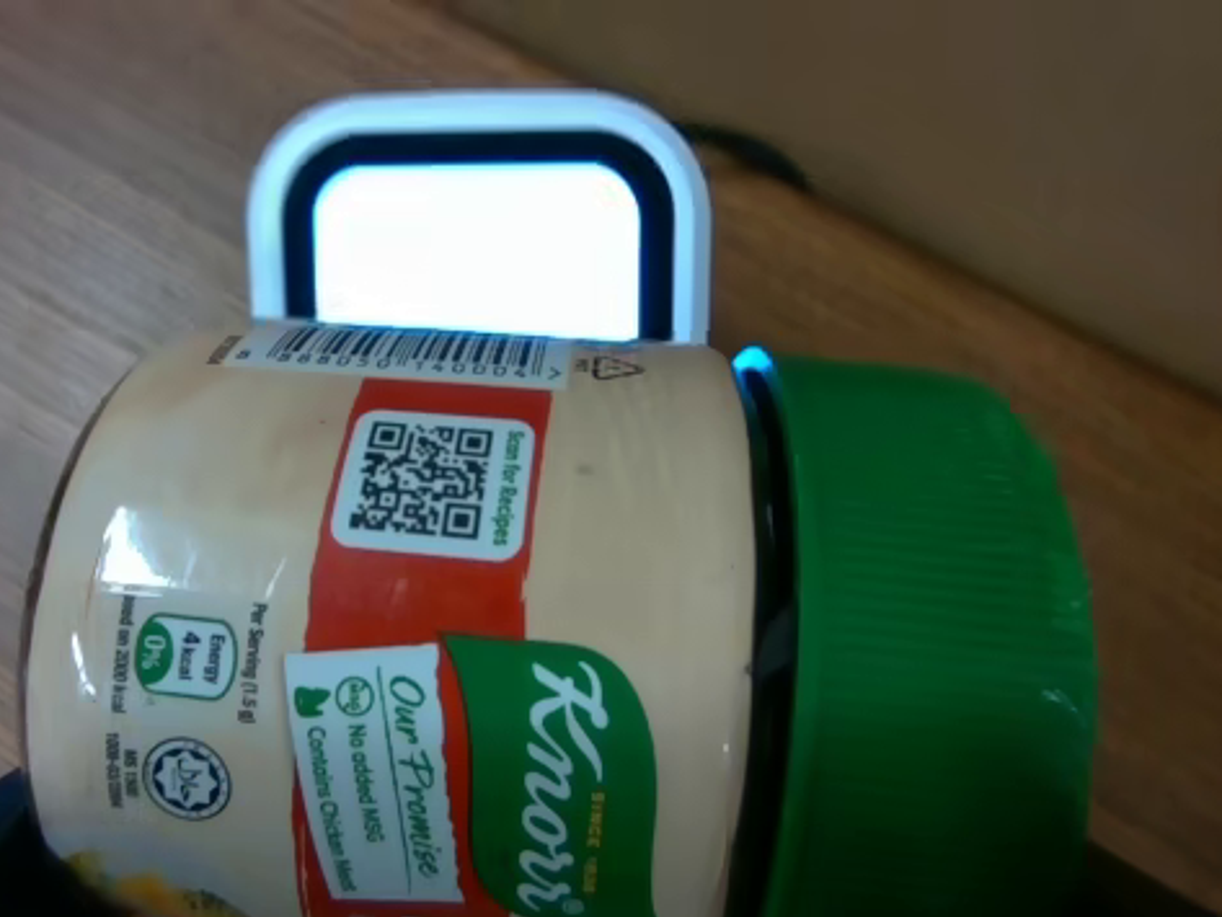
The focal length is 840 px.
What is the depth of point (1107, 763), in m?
0.218
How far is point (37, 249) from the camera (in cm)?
25.0
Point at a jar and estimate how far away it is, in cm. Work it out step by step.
Position in the image: (461, 644)
Edges: (27, 622), (1089, 635)
Size in the image = √((1089 - 27)² + (635 - 622)²) = 1062 px
Physical size ≈ 8.3 cm
Depth = focal length × physical size / size in the image = 840 × 8.3 / 1062 = 6.6 cm
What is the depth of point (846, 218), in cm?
24.4
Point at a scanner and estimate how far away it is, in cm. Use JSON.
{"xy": [474, 233], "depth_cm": 15.8}
